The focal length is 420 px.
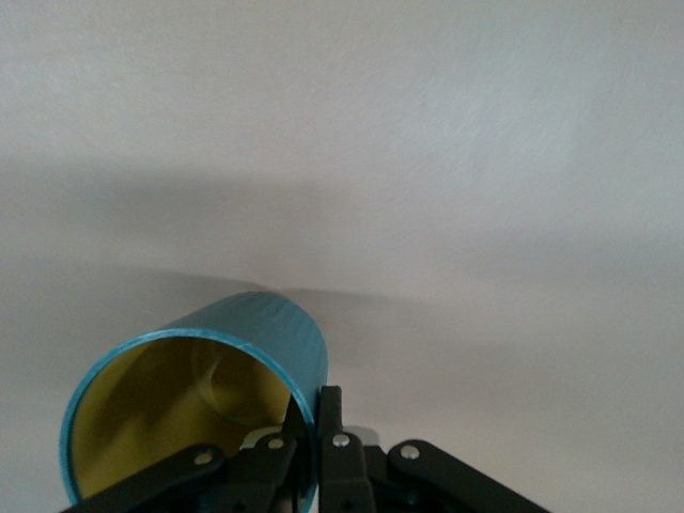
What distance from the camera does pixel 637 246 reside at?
0.246 metres

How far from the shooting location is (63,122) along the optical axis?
0.218 meters

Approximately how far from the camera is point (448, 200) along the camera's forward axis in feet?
0.772

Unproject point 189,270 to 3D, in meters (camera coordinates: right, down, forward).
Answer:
(-0.089, 0.007, 0.238)

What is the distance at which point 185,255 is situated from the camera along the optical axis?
236 millimetres

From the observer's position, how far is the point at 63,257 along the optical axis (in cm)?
23.4

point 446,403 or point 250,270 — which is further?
point 446,403

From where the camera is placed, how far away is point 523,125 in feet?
0.746

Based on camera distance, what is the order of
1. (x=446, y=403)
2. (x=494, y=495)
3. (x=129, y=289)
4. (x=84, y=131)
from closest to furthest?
1. (x=494, y=495)
2. (x=84, y=131)
3. (x=129, y=289)
4. (x=446, y=403)

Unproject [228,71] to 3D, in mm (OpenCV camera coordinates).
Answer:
(-61, -98, 215)

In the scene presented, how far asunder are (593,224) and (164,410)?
0.249 metres

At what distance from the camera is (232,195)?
230 mm

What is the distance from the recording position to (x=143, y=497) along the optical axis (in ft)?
0.308

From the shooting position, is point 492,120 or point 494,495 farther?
point 492,120

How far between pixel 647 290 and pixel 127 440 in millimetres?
289

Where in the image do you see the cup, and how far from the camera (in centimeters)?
[204,400], 20.6 centimeters

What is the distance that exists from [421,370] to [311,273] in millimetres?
93

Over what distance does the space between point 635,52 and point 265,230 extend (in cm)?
22.3
